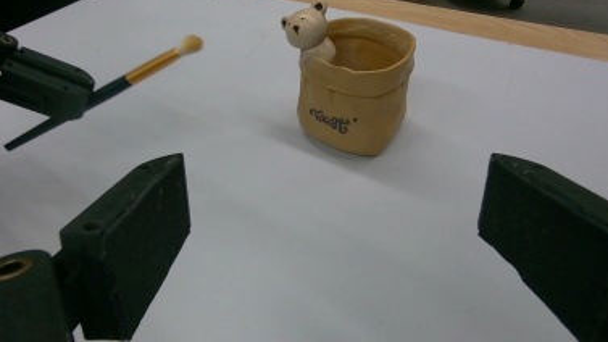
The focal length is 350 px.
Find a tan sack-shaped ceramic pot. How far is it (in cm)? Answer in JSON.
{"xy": [353, 87], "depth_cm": 21.9}
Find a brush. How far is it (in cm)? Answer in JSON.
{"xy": [192, 42], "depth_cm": 18.7}
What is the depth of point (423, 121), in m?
0.285
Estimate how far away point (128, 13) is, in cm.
50.4
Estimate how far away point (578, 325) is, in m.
0.069
